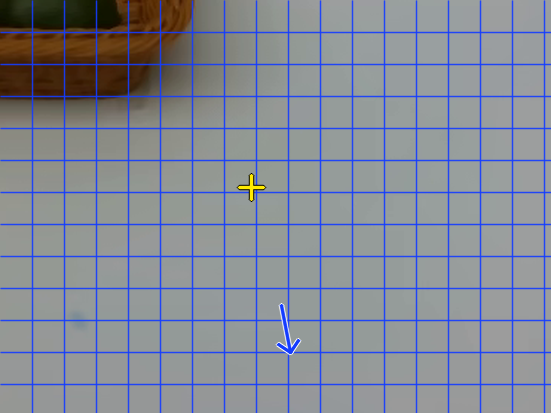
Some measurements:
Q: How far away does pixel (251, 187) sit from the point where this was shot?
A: Its depth is about 512 millimetres.
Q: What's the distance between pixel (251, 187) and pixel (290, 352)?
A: About 109 millimetres apart.
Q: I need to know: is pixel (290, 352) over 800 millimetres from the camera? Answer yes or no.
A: No
